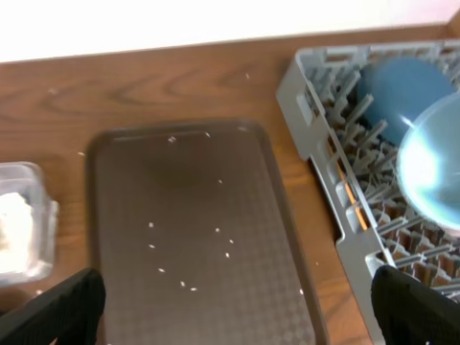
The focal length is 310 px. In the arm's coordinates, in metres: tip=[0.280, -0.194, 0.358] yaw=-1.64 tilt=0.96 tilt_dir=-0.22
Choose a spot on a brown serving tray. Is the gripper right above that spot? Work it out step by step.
Brown serving tray: at (195, 249)
Going straight down, the gripper lands at: (178, 322)
Gap right in the image ~ 0.014 m
Gap up in the image ~ 0.096 m
Image right, in the arm's axes = (cos(yaw), sin(yaw)) = (cos(-1.64), sin(-1.64)) = (-0.069, -0.998)
Image up, in the arm's axes = (-sin(yaw), cos(yaw)) = (0.998, -0.069)
Move = gap right * image right + gap up * image up = 0.014 * (-0.069, -0.998) + 0.096 * (0.998, -0.069) = (0.095, -0.021) m
Goal = tip + move = (0.280, -0.194) + (0.095, -0.021) = (0.375, -0.215) m
Distance to move = sqrt(0.095**2 + (-0.021)**2) = 0.097 m
Lined up (within 0.02 m)? 0.097 >= 0.02, so no
